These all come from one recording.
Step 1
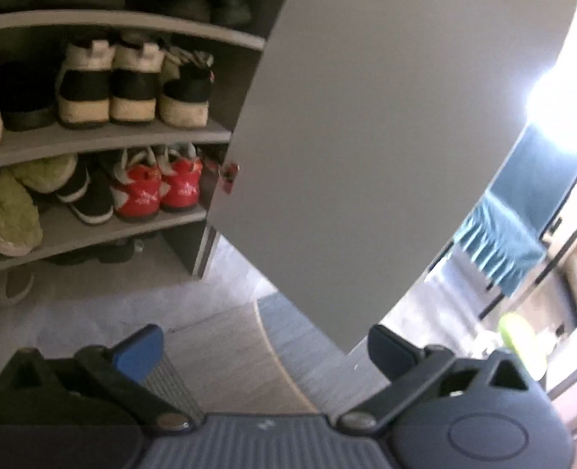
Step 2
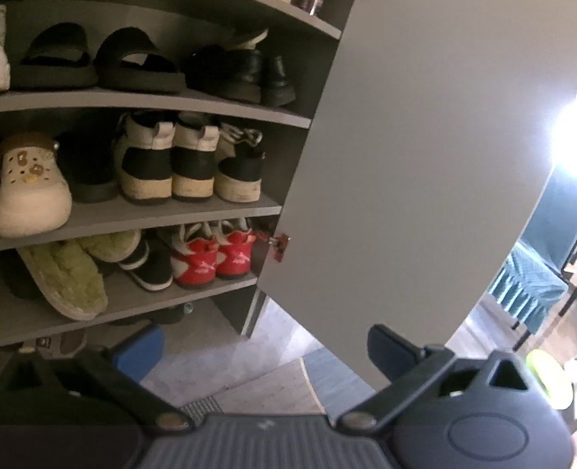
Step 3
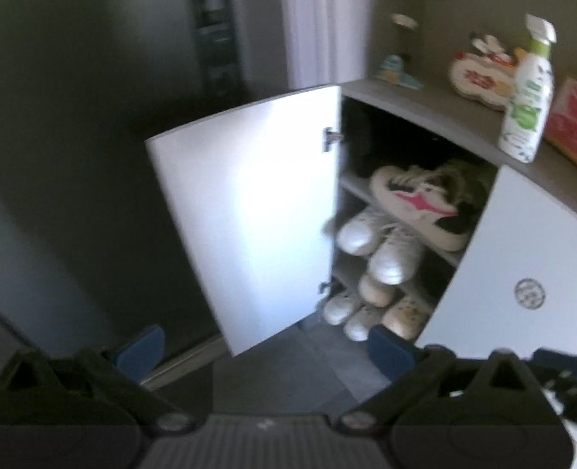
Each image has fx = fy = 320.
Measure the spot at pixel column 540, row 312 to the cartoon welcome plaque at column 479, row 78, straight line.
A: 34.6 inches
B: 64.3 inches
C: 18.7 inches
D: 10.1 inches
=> C: 18.7 inches
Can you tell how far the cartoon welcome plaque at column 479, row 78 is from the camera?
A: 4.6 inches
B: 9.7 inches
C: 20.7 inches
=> C: 20.7 inches
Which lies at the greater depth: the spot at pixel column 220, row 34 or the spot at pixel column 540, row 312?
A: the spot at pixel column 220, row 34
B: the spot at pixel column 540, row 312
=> A: the spot at pixel column 220, row 34
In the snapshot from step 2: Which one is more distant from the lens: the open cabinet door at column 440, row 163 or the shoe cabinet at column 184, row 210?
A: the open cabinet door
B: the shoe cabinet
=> B: the shoe cabinet
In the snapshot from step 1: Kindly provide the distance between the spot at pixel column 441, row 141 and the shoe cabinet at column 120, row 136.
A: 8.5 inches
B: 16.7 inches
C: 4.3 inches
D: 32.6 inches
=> B: 16.7 inches
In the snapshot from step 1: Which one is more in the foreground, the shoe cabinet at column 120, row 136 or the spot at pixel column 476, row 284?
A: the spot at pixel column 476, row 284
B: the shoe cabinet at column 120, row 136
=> B: the shoe cabinet at column 120, row 136
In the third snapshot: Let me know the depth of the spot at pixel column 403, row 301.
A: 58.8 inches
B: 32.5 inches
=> B: 32.5 inches
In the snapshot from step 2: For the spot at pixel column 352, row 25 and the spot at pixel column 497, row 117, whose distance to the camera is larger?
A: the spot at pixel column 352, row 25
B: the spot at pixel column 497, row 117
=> A: the spot at pixel column 352, row 25
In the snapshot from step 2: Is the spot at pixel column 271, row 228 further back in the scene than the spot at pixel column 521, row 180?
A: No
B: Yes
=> B: Yes
